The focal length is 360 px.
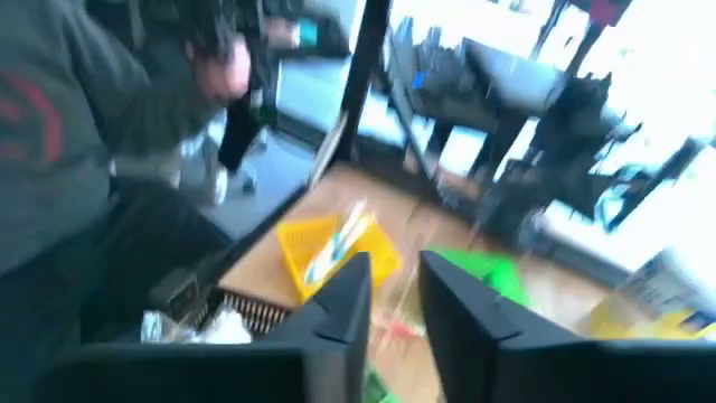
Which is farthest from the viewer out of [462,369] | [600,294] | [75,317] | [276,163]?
[276,163]

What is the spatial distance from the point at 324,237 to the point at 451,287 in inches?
18.38

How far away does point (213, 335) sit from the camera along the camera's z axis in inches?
14.69

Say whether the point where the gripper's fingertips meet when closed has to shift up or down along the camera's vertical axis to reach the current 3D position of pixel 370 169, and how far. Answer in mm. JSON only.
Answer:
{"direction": "up", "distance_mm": 84}

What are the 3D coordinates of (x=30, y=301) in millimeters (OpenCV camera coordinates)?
(-497, 149, 536)

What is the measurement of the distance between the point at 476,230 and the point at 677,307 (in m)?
0.312

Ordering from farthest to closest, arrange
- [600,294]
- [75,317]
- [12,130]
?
[600,294] > [75,317] > [12,130]

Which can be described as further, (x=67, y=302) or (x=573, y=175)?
(x=67, y=302)

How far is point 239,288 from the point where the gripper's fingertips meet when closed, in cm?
41.6

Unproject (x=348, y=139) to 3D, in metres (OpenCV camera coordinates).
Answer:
(-0.032, -0.122, 0.714)

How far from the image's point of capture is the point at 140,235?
0.683 m

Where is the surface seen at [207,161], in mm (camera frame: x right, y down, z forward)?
(-760, -193, 1749)

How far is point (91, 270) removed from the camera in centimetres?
60.5

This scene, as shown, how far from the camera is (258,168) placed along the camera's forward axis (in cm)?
180.8

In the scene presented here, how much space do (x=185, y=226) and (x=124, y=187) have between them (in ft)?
0.557

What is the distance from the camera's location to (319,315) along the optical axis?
6.6 cm

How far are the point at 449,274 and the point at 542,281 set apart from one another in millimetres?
634

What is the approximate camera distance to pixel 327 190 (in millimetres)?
673

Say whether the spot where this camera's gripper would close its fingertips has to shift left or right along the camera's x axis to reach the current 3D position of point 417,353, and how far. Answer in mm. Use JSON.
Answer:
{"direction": "right", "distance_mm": 58}

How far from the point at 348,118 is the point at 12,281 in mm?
592

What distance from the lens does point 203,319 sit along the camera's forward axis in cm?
39.3

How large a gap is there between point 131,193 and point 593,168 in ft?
2.749

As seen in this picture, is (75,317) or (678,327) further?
(75,317)

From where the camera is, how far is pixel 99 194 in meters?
0.613

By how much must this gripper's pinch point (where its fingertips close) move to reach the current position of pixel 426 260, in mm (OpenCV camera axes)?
(6, -3, -12)

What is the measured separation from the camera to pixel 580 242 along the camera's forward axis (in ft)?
2.391

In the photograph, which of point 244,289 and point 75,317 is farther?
point 75,317
